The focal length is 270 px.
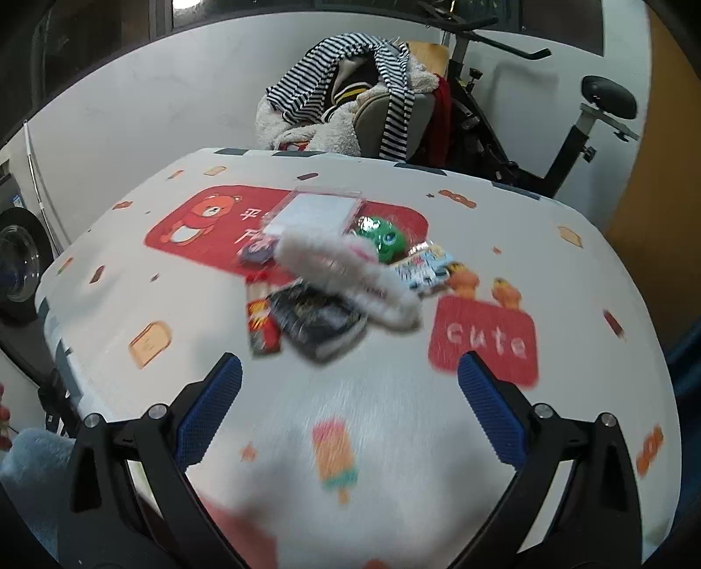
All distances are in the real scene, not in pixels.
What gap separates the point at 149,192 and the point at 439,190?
0.56 metres

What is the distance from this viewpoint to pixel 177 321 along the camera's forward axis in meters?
0.20

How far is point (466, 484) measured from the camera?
11.4 centimetres

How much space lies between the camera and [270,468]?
12.6 centimetres

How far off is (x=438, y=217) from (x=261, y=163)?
1.195 ft

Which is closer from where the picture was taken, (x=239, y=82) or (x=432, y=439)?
(x=432, y=439)

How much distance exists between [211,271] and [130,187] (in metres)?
1.09

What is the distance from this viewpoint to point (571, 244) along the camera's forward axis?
0.925ft

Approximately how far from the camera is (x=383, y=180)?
39.8cm

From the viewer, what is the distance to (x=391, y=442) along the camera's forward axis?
0.456 ft

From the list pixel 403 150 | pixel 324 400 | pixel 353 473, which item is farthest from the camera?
pixel 403 150

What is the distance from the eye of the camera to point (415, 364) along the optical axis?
0.584ft

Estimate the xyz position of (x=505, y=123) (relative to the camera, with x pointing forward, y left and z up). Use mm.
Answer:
(918, -698, 709)

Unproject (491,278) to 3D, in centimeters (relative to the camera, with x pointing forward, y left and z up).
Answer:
(23.7, -13.7, 0.2)

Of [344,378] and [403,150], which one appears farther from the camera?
[403,150]

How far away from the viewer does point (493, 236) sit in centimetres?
28.9

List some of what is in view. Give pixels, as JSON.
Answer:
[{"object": "washing machine", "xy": [18, 263]}]

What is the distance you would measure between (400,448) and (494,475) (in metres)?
0.07
